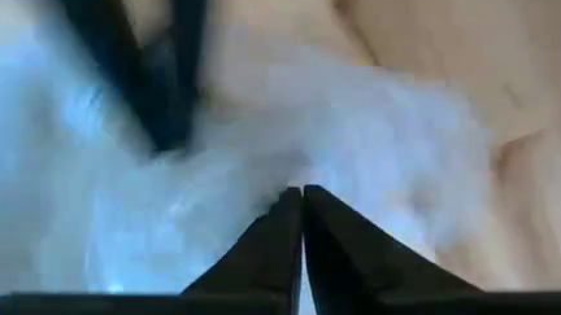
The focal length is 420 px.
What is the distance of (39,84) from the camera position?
0.588 ft

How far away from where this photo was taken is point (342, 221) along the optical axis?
0.274 ft

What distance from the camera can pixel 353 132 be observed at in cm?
19.8

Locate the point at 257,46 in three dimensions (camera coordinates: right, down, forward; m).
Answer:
(-0.011, -0.053, 0.198)

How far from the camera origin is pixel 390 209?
200 mm

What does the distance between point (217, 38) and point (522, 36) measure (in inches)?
5.89

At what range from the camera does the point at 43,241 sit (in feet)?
0.571

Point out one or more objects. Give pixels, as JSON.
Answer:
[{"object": "crumpled wrap", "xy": [242, 180]}]

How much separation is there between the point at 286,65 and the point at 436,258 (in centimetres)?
11.6

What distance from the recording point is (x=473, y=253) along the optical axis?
0.676 ft

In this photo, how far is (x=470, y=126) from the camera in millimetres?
205

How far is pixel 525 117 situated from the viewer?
207 millimetres

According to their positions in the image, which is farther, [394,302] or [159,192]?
[159,192]

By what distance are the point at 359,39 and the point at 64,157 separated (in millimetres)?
144

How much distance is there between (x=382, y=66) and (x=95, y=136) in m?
0.135

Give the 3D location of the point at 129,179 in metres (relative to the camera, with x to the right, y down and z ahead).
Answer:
(-0.064, 0.009, 0.176)

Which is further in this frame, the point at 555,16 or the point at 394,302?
the point at 555,16

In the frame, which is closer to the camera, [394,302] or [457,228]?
[394,302]
